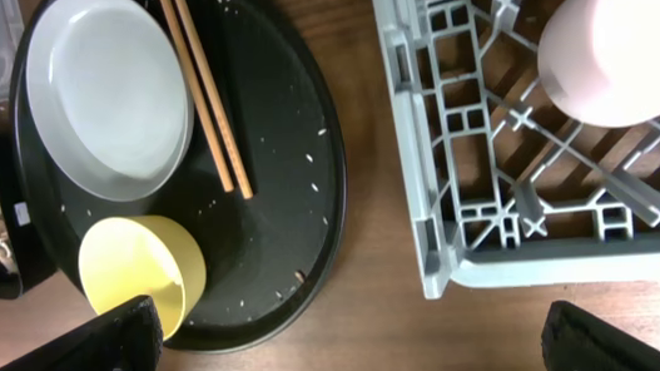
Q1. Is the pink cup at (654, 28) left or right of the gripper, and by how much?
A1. right by 10.5 cm

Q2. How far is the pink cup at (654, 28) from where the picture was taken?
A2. approx. 14.0 cm

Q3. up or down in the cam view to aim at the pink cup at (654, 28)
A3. up

